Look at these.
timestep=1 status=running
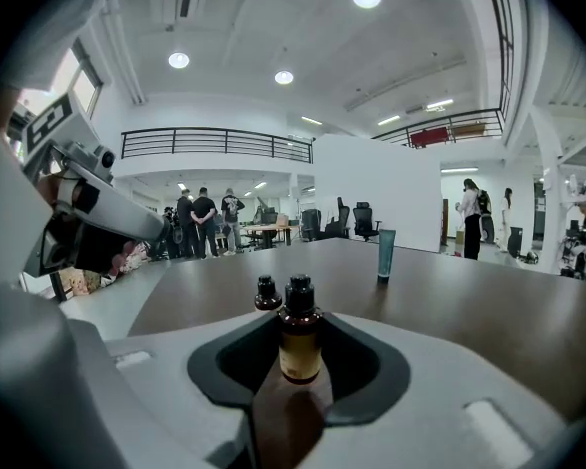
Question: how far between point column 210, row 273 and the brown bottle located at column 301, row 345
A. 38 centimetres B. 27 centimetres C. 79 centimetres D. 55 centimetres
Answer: A

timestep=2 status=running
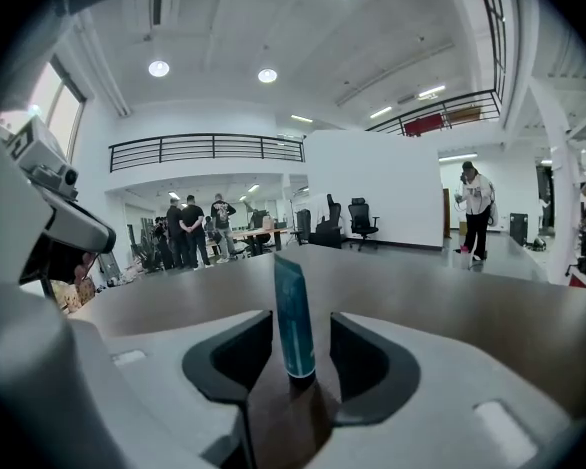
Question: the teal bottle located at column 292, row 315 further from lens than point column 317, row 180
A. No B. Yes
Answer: A

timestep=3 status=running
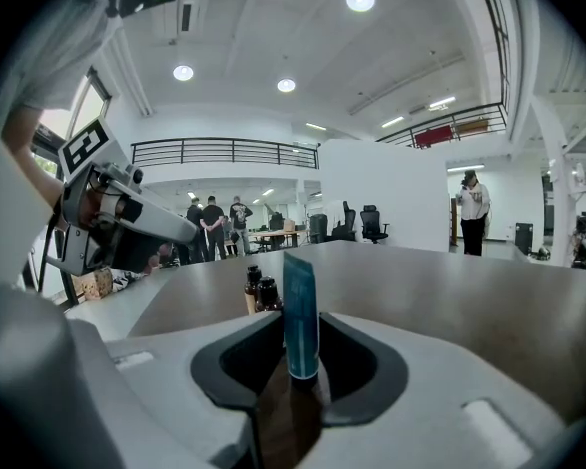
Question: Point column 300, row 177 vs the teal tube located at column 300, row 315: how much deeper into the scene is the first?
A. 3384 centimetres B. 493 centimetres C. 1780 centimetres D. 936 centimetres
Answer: B

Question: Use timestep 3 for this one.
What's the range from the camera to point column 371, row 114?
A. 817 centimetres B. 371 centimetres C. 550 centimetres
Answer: C

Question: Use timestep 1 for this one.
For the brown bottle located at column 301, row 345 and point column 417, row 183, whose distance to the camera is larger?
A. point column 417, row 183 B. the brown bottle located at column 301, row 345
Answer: A

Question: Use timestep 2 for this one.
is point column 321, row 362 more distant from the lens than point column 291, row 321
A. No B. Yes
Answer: B

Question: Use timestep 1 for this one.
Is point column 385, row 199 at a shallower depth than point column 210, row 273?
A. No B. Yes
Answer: A

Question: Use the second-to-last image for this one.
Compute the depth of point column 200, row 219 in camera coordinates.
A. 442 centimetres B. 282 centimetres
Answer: B

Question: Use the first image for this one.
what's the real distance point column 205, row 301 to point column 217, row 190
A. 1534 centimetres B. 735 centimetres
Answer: B

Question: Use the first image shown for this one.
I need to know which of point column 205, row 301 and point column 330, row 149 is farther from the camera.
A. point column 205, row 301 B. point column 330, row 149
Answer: B

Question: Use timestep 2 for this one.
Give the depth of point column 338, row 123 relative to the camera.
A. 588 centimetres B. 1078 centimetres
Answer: A

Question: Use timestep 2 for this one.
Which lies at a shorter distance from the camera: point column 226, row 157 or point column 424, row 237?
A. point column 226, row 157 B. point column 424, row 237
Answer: B

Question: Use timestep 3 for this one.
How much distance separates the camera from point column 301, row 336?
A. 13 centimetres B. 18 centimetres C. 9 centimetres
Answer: C

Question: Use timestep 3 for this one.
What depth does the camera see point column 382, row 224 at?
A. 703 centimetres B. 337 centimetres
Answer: B

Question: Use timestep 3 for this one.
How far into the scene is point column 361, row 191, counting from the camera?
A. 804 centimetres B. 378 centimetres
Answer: B

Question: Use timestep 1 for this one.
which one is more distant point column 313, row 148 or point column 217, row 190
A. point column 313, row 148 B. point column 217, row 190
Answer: B

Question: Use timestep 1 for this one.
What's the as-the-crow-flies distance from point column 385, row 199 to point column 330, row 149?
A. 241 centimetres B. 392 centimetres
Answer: A

